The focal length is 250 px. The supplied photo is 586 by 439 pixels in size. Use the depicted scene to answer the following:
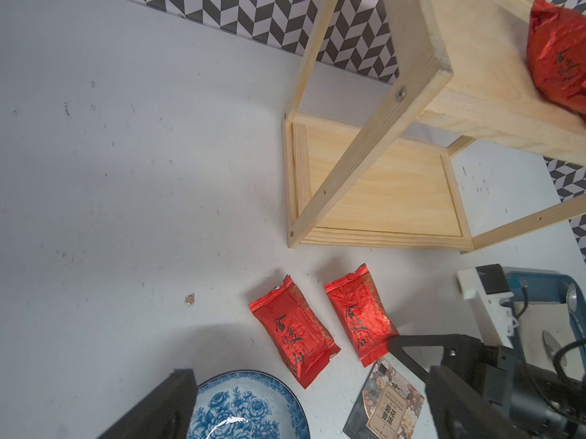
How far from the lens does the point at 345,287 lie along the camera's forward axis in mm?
293

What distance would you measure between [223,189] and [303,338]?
0.616 feet

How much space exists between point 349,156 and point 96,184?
0.263 m

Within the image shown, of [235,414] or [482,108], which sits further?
[235,414]

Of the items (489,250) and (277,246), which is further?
(489,250)

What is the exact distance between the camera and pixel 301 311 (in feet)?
0.861

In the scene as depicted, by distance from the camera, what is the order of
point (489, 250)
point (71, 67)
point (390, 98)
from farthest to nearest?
point (489, 250), point (71, 67), point (390, 98)

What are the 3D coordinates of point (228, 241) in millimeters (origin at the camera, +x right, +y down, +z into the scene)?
(-74, 25, 287)

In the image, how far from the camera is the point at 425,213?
1.245ft

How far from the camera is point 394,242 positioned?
33.8 centimetres

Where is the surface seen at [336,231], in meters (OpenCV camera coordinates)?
(0.057, 0.015, 0.316)

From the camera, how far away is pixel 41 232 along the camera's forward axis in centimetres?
23.3

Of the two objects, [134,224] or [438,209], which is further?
[438,209]

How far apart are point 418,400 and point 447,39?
13.80 inches

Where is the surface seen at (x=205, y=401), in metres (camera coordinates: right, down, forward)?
(-0.078, 0.152, 0.212)

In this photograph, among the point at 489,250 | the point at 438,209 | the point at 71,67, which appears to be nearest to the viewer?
the point at 71,67

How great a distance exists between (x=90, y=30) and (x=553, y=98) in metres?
0.489

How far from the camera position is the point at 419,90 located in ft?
0.375

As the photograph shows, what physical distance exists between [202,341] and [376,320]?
191mm

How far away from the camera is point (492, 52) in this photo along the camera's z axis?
7.21 inches

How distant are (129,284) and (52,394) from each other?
3.68 inches

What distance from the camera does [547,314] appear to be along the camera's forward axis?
404mm

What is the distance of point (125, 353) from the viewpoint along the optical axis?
22.2 centimetres
